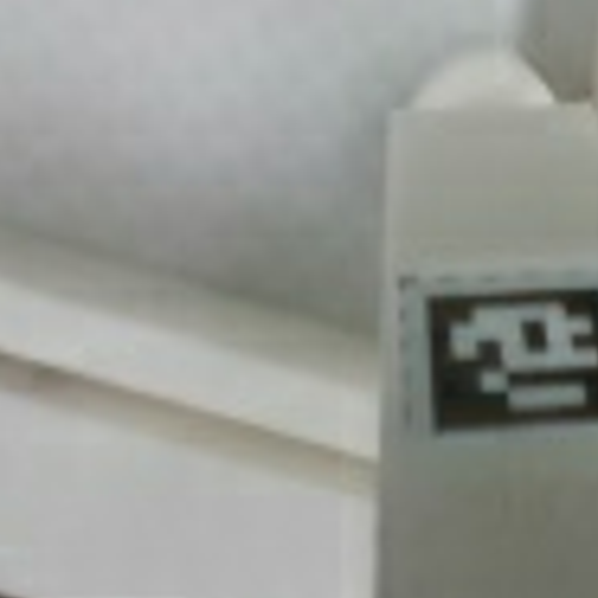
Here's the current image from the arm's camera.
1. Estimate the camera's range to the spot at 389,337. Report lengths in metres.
0.110 m.
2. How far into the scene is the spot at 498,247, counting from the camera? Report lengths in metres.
0.121 m.
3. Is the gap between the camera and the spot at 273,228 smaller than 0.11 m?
Nope.
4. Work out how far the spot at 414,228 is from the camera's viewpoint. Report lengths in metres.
0.127 m.
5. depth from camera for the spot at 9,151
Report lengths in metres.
0.201 m.
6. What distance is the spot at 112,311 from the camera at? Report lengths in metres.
0.177 m.
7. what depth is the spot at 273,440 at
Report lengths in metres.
0.174 m.
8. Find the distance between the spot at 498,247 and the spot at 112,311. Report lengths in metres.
0.079 m.
